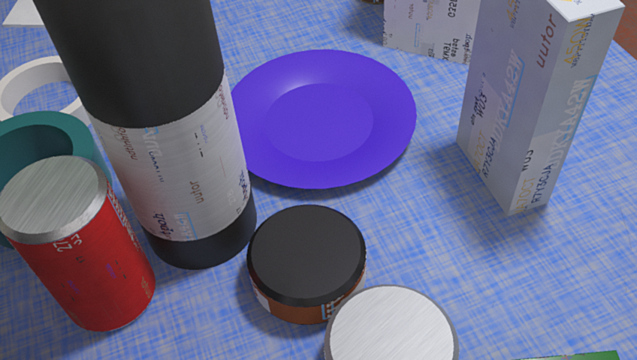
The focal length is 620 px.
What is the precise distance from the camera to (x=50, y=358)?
432 mm

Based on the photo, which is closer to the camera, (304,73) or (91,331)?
(91,331)

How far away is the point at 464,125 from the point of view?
0.512 m

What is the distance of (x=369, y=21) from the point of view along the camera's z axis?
2.136 feet

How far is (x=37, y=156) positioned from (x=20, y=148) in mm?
17

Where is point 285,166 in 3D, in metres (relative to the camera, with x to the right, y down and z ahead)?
(-0.027, -0.011, 0.517)

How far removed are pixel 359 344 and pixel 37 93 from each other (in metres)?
0.416

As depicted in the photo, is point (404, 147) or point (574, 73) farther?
point (404, 147)

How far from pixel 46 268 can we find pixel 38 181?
53mm

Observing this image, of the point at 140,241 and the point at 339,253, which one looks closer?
the point at 339,253

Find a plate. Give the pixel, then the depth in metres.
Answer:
[322,118], 0.560 metres

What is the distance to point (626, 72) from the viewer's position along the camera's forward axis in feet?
1.912

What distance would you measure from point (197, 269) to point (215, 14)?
0.320 metres

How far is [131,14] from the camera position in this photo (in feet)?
0.966

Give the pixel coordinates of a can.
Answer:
(306, 262)

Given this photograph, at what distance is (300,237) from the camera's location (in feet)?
1.453

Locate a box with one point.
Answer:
(530, 91)

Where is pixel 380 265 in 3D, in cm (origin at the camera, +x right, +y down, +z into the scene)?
(4.6, 6.4, 46.5)

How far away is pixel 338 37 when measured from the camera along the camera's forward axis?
2.089ft

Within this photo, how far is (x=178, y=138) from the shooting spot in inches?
14.29
